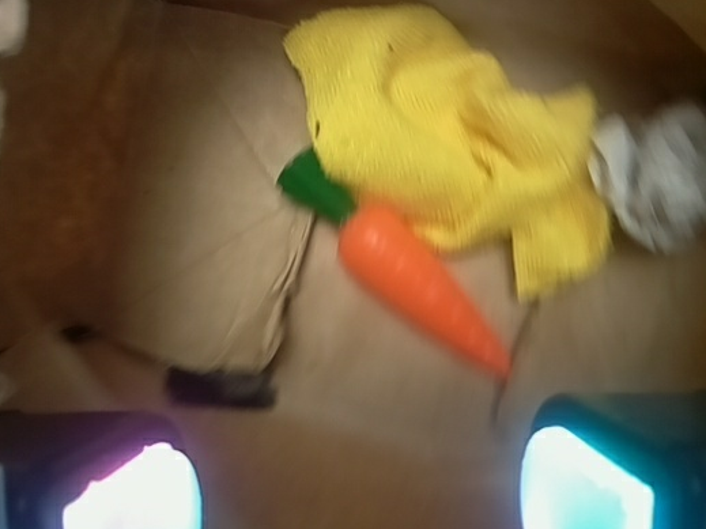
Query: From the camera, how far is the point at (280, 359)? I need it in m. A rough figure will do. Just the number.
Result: 0.20
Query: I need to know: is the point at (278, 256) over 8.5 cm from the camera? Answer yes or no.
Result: Yes.
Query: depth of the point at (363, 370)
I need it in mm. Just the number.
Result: 197
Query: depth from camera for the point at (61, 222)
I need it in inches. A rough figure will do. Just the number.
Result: 7
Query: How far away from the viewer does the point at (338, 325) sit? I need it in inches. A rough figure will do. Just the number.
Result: 8
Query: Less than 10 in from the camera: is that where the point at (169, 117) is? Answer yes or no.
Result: Yes.
